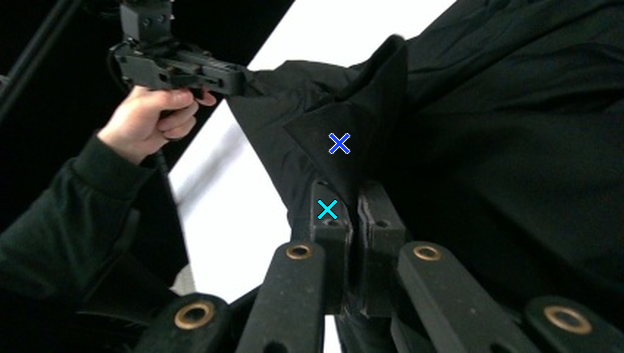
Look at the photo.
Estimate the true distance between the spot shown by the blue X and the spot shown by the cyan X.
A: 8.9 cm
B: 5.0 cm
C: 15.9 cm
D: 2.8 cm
D
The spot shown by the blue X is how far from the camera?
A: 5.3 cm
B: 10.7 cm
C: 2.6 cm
B
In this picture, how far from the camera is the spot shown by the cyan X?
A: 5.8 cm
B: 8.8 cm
B
